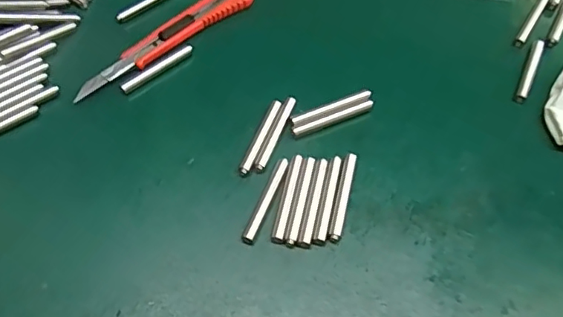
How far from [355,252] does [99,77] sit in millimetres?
212

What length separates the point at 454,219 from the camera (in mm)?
325

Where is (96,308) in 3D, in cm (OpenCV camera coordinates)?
(-10.1, 8.2, 30.0)

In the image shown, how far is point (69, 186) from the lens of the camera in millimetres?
344

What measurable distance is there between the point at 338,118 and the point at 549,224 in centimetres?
14.3

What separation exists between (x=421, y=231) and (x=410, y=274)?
28 mm

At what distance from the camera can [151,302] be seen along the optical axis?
301mm

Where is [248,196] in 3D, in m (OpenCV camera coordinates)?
(-0.020, 0.023, 0.336)

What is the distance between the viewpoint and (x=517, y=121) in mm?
369

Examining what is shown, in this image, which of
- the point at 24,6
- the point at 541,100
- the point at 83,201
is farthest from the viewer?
the point at 24,6

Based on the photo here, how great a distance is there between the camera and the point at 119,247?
322 millimetres

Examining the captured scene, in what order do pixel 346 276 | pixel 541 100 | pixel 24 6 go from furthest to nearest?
pixel 24 6 > pixel 541 100 > pixel 346 276

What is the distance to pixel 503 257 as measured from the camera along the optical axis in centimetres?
31.3

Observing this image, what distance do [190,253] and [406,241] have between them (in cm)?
12.5

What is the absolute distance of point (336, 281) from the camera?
306 millimetres

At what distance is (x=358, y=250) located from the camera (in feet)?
1.035

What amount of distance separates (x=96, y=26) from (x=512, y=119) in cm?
30.9

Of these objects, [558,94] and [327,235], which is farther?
[558,94]

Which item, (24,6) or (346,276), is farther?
(24,6)

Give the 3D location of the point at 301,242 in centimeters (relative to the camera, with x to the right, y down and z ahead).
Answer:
(1.1, 4.8, 31.4)

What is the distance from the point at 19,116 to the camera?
370 mm

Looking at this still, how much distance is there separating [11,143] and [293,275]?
204 mm

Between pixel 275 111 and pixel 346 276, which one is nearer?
pixel 346 276
